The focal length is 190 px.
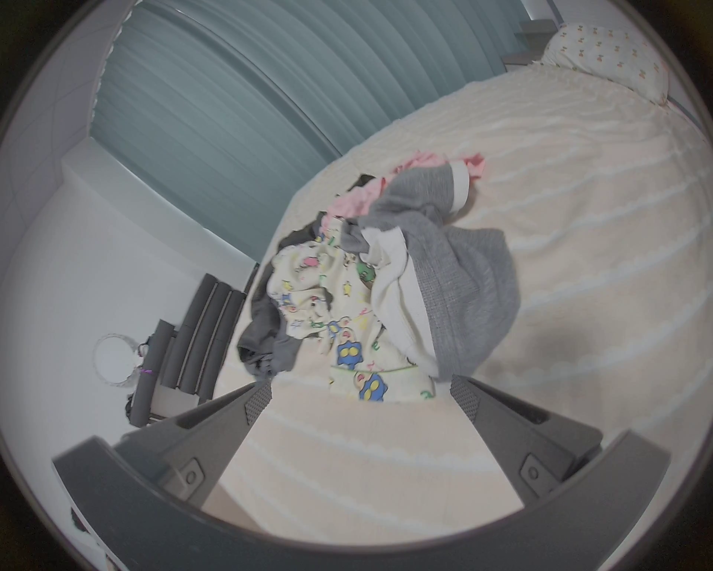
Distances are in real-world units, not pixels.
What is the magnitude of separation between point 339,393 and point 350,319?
10.7 cm

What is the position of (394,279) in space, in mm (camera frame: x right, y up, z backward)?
(41, 6, -205)

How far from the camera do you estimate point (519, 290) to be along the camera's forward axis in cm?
17.0

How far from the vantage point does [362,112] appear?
0.951 meters

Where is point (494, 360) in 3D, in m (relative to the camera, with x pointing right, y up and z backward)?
(0.137, -0.074, -0.158)

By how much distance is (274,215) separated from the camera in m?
1.704

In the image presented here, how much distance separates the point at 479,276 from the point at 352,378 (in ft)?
0.666

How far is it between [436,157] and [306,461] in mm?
621

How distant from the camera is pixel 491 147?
0.956 ft

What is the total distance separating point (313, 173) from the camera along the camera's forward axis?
52.16 inches

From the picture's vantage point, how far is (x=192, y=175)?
126.1 cm

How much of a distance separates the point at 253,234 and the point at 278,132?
1139mm

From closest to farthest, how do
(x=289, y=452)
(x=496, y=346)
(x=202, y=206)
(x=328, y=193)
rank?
(x=496, y=346) → (x=289, y=452) → (x=328, y=193) → (x=202, y=206)

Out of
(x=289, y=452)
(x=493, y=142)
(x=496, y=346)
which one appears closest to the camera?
(x=496, y=346)

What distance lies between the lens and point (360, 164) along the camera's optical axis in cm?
68.3

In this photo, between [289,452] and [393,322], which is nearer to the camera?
[393,322]

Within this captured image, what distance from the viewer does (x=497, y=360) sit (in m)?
0.156

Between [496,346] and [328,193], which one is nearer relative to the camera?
[496,346]

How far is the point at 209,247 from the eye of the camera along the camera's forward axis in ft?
5.850

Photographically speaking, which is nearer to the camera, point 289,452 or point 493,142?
point 289,452

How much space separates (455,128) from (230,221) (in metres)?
2.085

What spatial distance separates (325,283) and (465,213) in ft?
0.809

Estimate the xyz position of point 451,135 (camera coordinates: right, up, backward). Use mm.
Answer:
(255, 399, -399)
